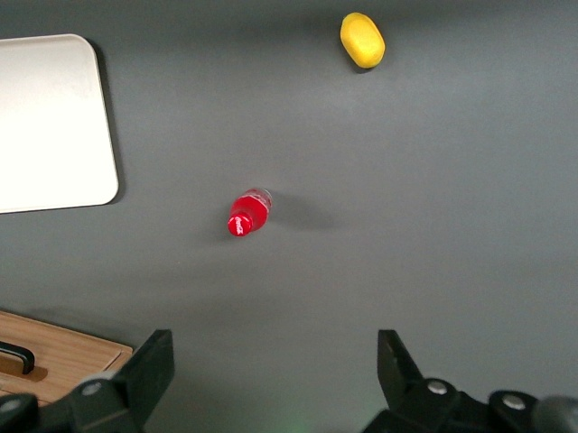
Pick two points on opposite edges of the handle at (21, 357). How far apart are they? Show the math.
Actual span: about 5.3 cm
Edges: (6, 342), (33, 368)
Span in the image = sqrt((33 - 6)^2 + (368 - 342)^2) = 37 px
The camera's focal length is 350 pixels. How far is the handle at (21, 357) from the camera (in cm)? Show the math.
Distance from the camera = focal length * actual span / span in the image = 350 * 5.3 / 37 = 50.1 cm
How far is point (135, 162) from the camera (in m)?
0.58
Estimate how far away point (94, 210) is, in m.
0.60
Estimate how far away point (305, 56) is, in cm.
55.4
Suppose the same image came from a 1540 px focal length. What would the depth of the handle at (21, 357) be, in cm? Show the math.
Distance from the camera = focal length * actual span / span in the image = 1540 * 5.3 / 37 = 220.6 cm
